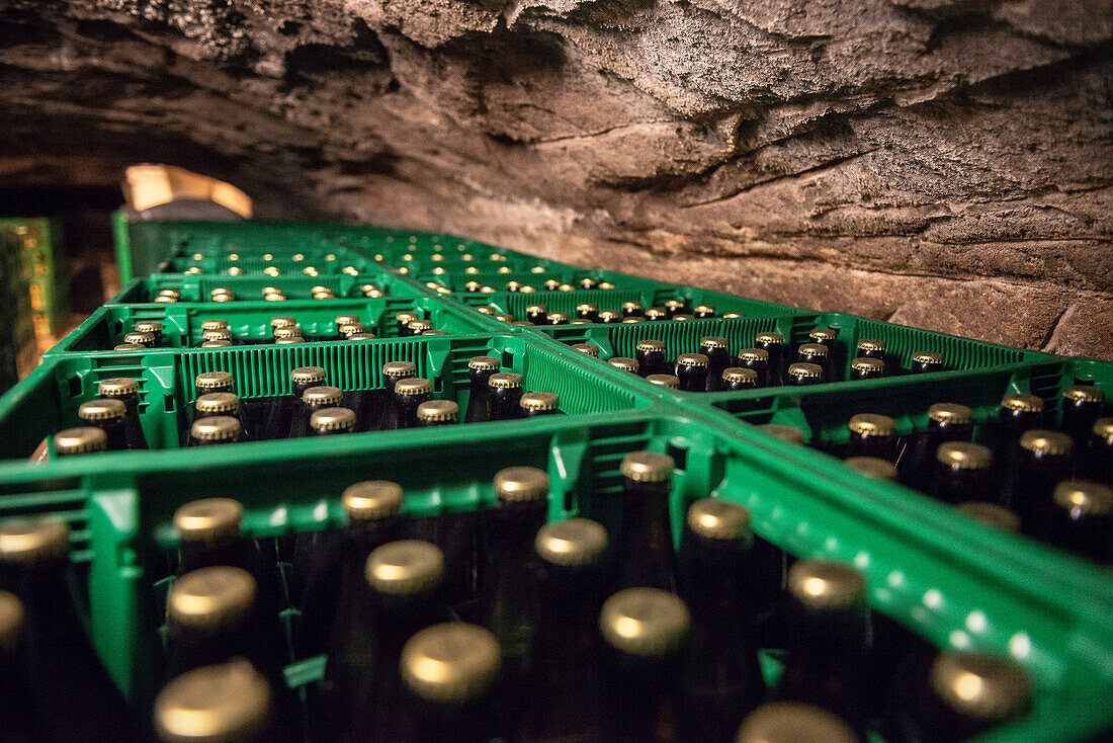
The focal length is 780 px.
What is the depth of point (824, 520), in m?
0.314
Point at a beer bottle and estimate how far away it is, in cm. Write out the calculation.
Position in the image: (826, 639)
Endpoints: (824, 561), (831, 710)
Size in the image = sqrt((831 - 824)^2 + (710 - 561)^2) = 149 px
True size ≈ 5.9 cm
Distance from the camera = focal length * true size / size in the image = 780 * 5.9 / 149 = 30.9 cm
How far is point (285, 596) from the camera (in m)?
0.419
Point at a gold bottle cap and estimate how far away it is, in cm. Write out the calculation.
Position in the image: (980, 685)
Endpoints: (932, 671), (1031, 699)
Size in the image = sqrt((1031 - 932)^2 + (699 - 671)^2) = 103 px
True size ≈ 3.1 cm
Distance from the camera = focal length * true size / size in the image = 780 * 3.1 / 103 = 23.5 cm
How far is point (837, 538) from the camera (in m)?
0.311
